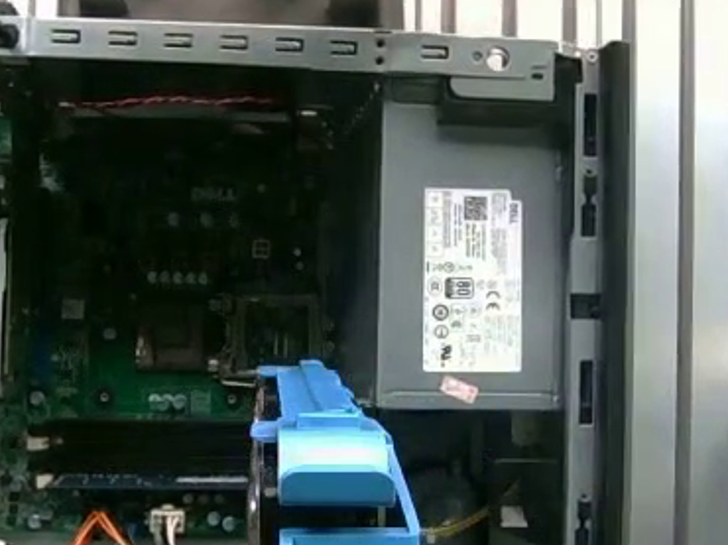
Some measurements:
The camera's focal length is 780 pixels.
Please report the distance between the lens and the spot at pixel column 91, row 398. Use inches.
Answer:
The depth of the spot at pixel column 91, row 398 is 17.3 in.
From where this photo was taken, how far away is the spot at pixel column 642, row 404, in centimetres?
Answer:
The estimated depth of the spot at pixel column 642, row 404 from the camera is 52.4 cm.
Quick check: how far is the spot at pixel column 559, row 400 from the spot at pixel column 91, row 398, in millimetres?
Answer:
In the real scene, the spot at pixel column 559, row 400 and the spot at pixel column 91, row 398 are separated by 261 mm, point to point.
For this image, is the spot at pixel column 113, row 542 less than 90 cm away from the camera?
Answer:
yes
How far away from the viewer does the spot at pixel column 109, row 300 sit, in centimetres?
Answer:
The spot at pixel column 109, row 300 sits 44.4 cm from the camera.
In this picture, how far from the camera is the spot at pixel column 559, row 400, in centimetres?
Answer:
From where the picture was taken, the spot at pixel column 559, row 400 is about 34.1 cm away.
